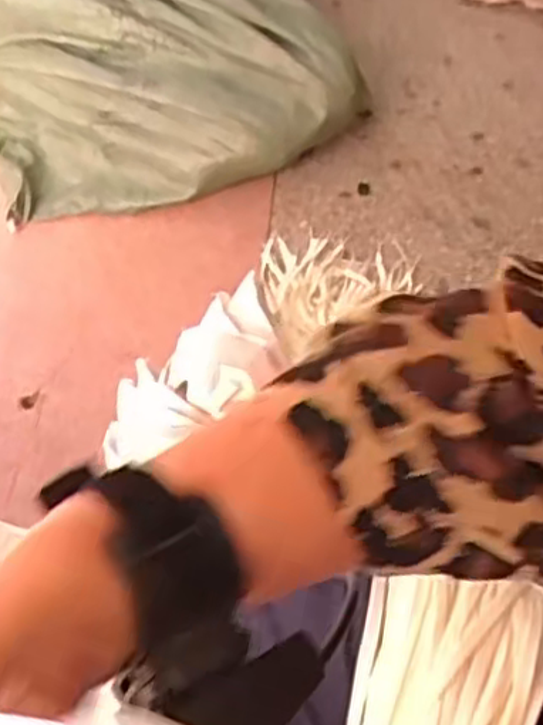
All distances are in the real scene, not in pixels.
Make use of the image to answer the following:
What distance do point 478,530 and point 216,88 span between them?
109.5cm

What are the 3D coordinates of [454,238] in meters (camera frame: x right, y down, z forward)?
(0.268, -0.183, 1.266)

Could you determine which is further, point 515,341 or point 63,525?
point 515,341

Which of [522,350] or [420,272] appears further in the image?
[420,272]

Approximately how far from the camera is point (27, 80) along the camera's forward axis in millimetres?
1330

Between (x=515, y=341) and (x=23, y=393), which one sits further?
(x=23, y=393)

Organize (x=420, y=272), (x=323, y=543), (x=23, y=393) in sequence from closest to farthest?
(x=323, y=543)
(x=23, y=393)
(x=420, y=272)

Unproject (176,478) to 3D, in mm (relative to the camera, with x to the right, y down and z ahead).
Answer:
(-28, 34, 260)

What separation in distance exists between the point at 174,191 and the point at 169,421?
0.506 meters

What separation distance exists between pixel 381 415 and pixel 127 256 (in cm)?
101.3

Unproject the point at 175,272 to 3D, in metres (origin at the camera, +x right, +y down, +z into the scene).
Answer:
(-0.137, -0.129, 1.226)

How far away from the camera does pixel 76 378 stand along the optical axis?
1.130 meters

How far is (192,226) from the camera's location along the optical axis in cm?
126.9

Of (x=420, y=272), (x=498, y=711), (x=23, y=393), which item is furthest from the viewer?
(x=420, y=272)

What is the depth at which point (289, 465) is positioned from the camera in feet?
0.865

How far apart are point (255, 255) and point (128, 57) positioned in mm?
383

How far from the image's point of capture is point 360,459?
10.62 inches

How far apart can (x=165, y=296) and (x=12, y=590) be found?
0.990 meters

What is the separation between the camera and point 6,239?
128.3cm

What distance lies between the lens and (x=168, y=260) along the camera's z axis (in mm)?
1238

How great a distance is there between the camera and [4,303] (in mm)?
1208

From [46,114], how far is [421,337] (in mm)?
1237

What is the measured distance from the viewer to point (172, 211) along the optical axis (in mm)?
1297
